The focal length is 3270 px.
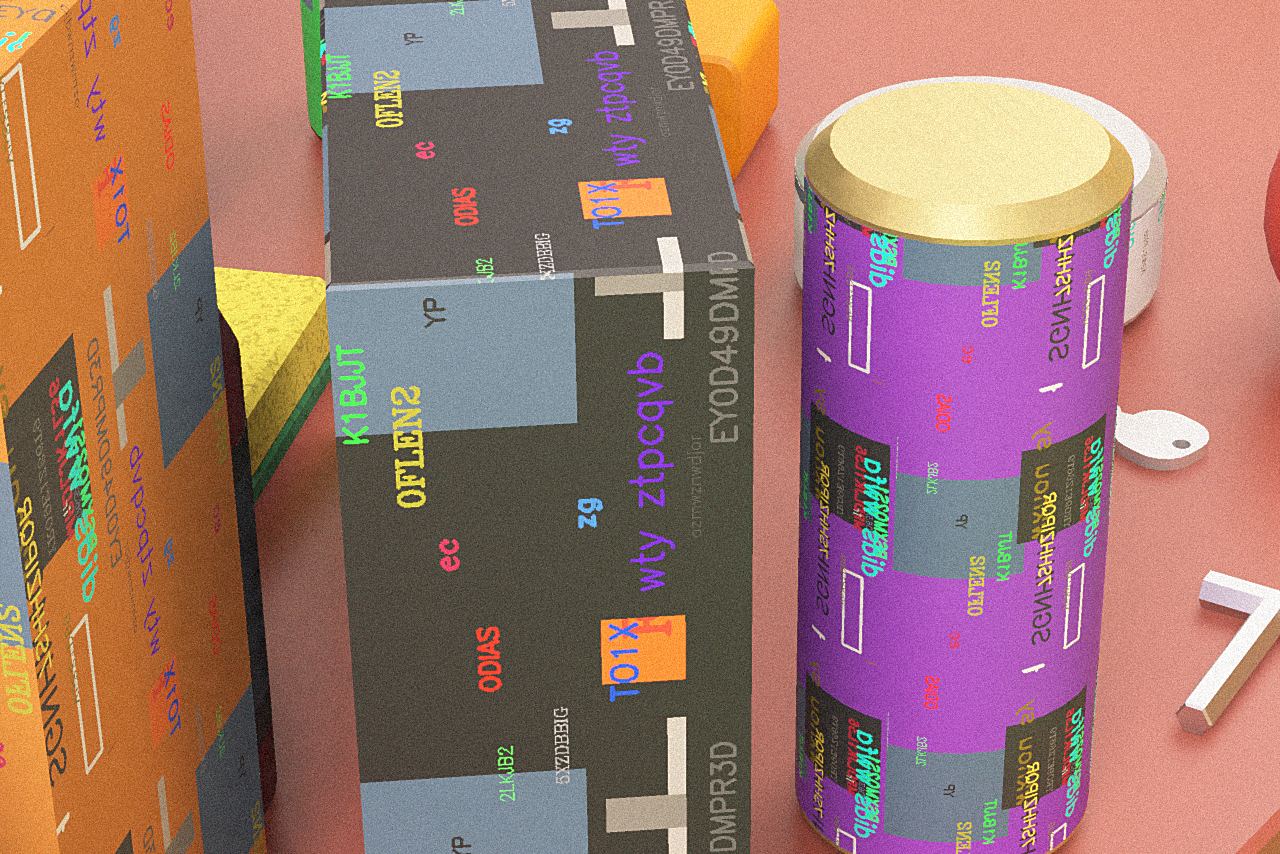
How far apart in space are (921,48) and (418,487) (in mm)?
446

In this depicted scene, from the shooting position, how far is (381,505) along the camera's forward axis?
460 millimetres

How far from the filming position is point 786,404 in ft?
2.356

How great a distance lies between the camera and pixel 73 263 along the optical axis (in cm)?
43.6

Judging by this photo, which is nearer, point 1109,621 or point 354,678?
point 354,678

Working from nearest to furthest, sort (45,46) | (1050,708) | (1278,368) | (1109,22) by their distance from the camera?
(45,46) → (1050,708) → (1278,368) → (1109,22)

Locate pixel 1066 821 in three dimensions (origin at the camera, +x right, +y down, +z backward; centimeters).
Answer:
(7.5, 7.0, -57.6)

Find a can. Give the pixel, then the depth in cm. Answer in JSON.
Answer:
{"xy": [956, 466], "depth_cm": 52.7}

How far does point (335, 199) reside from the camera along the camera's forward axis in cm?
46.3

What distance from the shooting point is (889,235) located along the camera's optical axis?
1.672 feet

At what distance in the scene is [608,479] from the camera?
1.512ft

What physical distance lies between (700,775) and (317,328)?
0.249 metres

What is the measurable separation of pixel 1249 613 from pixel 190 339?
0.819ft

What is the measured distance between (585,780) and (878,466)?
0.261ft

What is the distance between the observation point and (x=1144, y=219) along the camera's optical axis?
0.728 metres

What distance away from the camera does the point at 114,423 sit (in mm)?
457

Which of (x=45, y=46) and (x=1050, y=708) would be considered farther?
(x=1050, y=708)

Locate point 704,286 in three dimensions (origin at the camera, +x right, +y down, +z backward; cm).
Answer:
(0.9, -1.9, -44.6)
